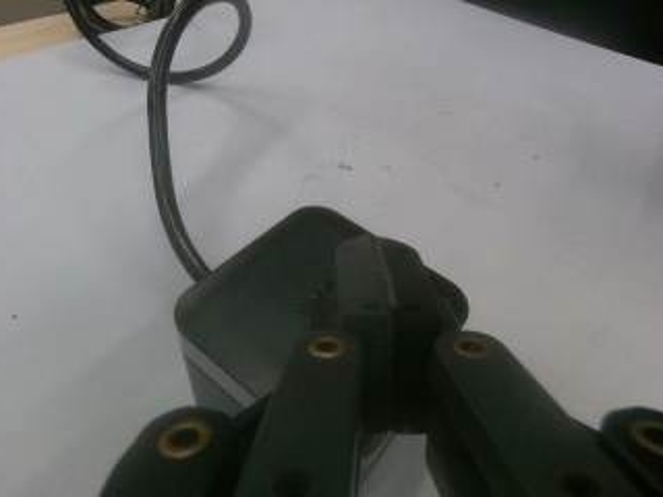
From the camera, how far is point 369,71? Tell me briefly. Around 13.1 inches.
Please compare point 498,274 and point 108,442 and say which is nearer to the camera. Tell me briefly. Point 108,442 is nearer the lens.
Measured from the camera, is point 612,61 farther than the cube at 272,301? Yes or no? yes
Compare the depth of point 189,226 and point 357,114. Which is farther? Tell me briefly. Point 357,114.
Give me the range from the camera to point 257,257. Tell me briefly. 4.8 inches from the camera.
